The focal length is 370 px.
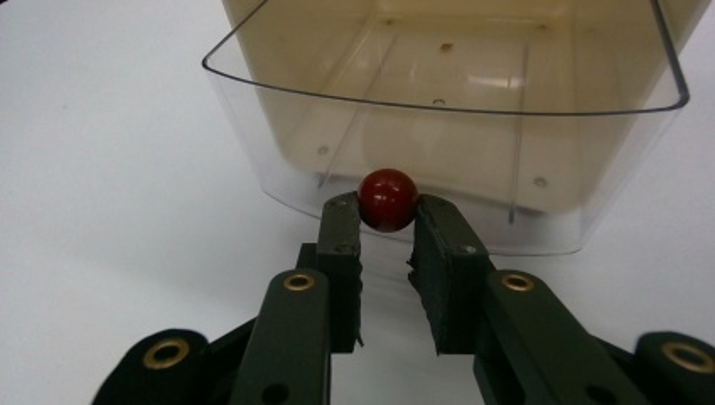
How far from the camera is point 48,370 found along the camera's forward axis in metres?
0.146

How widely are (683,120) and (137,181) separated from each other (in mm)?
295

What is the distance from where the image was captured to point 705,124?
0.597 ft

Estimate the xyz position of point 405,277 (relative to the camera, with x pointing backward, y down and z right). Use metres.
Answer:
(-0.153, 0.031, 0.020)

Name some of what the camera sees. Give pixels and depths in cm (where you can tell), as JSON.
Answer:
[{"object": "clear drawer", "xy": [447, 127]}, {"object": "red knob", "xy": [388, 199], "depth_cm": 10.0}, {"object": "white bench", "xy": [118, 194], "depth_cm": 20.5}]

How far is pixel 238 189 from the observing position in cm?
19.5

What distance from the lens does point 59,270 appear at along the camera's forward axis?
6.96 inches

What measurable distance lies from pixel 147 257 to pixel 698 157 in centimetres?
26.4

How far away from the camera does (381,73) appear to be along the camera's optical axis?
24.6 cm

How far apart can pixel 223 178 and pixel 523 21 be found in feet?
0.767

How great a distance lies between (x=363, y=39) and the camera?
0.904ft

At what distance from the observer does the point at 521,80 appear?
22.1cm

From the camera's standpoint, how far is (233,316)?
150 millimetres

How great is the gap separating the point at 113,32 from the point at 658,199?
17.25 inches

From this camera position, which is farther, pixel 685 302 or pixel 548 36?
pixel 548 36

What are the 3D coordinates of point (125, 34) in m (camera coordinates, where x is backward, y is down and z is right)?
(-0.340, -0.157, -0.216)

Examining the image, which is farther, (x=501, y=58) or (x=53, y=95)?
(x=53, y=95)

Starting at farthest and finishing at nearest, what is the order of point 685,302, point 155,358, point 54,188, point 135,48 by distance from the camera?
point 135,48
point 54,188
point 685,302
point 155,358
